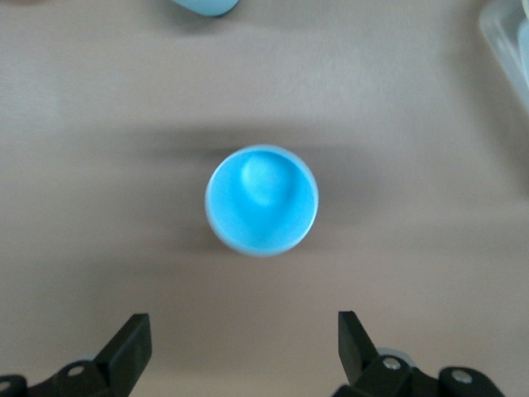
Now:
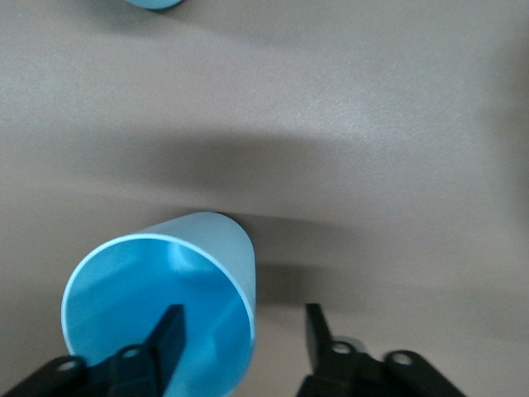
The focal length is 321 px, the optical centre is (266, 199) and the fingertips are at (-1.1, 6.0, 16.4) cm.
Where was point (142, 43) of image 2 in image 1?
[207, 39]
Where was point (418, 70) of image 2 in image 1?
[395, 32]
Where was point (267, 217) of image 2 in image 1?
[308, 147]
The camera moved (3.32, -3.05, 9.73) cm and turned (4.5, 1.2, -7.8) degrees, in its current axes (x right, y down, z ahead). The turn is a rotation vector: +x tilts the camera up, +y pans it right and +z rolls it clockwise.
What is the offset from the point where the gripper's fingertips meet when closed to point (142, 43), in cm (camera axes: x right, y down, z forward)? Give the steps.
In image 1: (207, 39)
Lens distortion: small
Without the rotation = (207, 39) rotated by (-4.5, -1.2, 7.8) degrees = (222, 62)
Shift in x = 222 − 142 = 80 px
Pixels from centre = 222 − 266 = -44 px
Depth = (focal length × move right − pixels from centre × move ahead) / shift = (321 × 3.32 − (-44) × 9.73) / 80 = (1065.72 − (-428.12)) / 80 = 1493.84 / 80 = 18.7 cm
Right of the camera ≈ -7.3 cm
Down from the camera ≈ -9.3 cm
Offset = (right, down, depth) − fingertips = (-7.3, -9.3, 18.7) − (-1.1, 6.0, 16.4) = (-6.2, -15.3, 2.3) cm
Would closing now pinch that exact spot? no
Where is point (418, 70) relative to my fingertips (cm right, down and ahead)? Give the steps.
In image 1: (395, 32)
Lens distortion: small, but the shift is too small to rely on once the turn is undone
Depth ≈ 17.2 cm
Right of the camera = (x − centre x) × depth / focal length = (418 − 266) × 17.2 / 321 = 8.1 cm
Down from the camera = (y − centre y) × depth / focal length = (70 − 199) × 17.2 / 321 = -6.9 cm
Offset = (right, down, depth) − fingertips = (8.1, -6.9, 17.2) − (-1.1, 6.0, 16.4) = (9.2, -12.9, 0.8) cm
Would closing now pinch that exact spot? no
